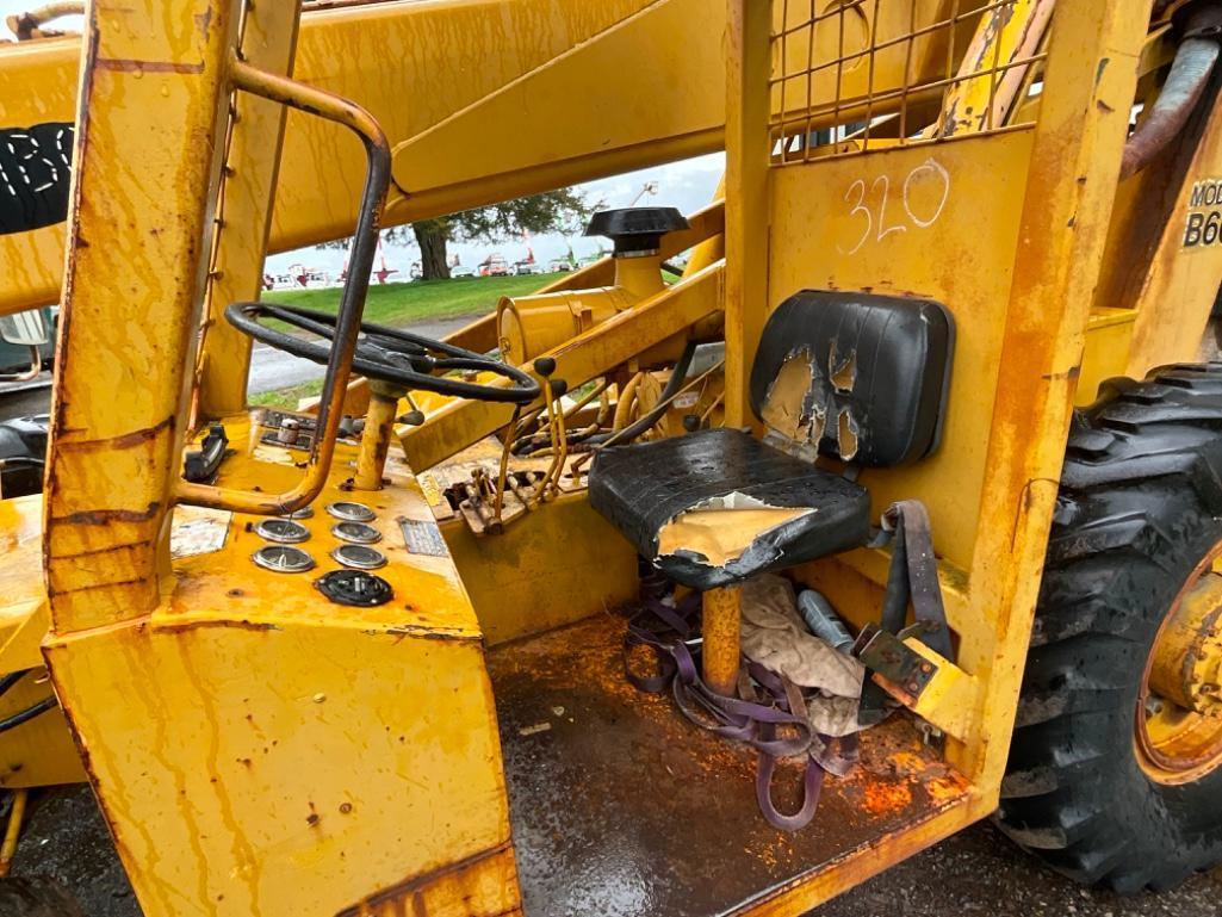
[request] How far are the torn seat cushion at [730, 495] and the steering wheel at [386, 353] from each other in cm?
[reply] 53 centimetres
[request] Depth of the torn seat cushion at [730, 495] from the viewer in cm?
[reply] 138 centimetres
[request] How far does the camera sit from the steering wheel at [386, 353] in cm?
[reply] 133 centimetres
